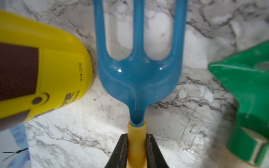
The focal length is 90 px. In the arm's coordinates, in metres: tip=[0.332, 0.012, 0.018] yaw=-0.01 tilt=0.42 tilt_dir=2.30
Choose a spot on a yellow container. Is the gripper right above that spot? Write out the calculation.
Yellow container: at (50, 65)
Where the gripper would land: (135, 138)
Gap right in the picture ~ -0.046 m
Gap up in the picture ~ 0.068 m
Picture right, in the arm's axes = (cos(yaw), sin(yaw)) = (cos(-0.01), sin(-0.01)) = (1.000, -0.010)
Picture up, in the arm's axes = (-sin(yaw), cos(yaw)) = (0.010, 1.000)
Move = gap right * picture right + gap up * picture up = -0.046 * (1.000, -0.010) + 0.068 * (0.010, 1.000) = (-0.045, 0.068) m
New position = tip + move = (0.332, 0.012) + (-0.045, 0.068) = (0.287, 0.080) m
Distance to move = sqrt((-0.045)**2 + 0.068**2) = 0.082 m
Lined up (within 0.02 m)? 0.082 >= 0.02, so no
